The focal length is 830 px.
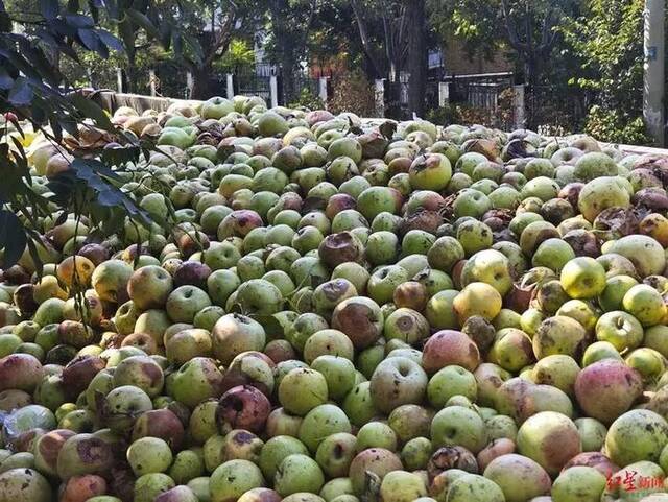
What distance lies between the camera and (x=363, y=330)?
3.56 metres

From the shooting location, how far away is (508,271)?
3758 mm

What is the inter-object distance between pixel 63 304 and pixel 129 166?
1.75 m

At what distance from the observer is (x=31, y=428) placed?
3.50 metres

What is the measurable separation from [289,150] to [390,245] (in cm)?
133

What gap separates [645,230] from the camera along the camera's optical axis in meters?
3.89

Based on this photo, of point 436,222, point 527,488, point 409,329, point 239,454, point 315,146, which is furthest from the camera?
point 315,146

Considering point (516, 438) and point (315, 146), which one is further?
point (315, 146)

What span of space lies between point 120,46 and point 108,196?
447 mm

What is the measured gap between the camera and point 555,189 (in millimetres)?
4473

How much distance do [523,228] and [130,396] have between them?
6.72ft

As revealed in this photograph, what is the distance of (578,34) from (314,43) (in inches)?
494

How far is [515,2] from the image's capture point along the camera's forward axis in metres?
21.2

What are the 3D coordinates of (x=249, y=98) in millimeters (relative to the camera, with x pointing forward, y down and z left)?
(7215, -1317, 726)

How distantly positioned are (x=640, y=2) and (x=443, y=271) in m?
10.7

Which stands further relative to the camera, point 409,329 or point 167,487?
point 409,329

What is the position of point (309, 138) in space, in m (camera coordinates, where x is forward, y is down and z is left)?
(5.76, -0.78, 0.17)

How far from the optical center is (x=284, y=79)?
88.1 ft

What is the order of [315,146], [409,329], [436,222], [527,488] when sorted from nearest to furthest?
[527,488]
[409,329]
[436,222]
[315,146]

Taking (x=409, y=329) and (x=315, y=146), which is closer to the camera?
(x=409, y=329)

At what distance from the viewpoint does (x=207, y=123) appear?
258 inches

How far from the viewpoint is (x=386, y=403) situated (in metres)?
3.12

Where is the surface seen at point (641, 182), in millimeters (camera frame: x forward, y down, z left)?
(4367, -360, -1608)
